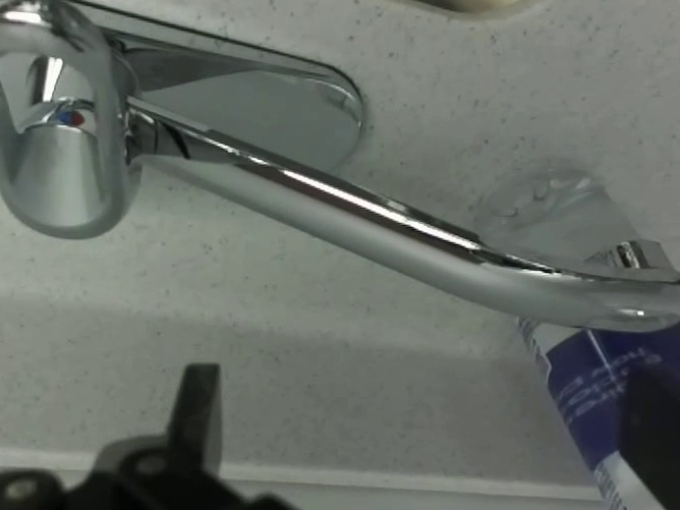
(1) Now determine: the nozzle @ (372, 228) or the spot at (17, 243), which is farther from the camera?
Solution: The spot at (17, 243).
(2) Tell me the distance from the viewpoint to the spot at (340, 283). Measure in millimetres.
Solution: 438 millimeters.
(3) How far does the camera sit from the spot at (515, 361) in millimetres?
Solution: 523 millimeters.
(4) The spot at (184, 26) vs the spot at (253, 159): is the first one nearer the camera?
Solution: No.
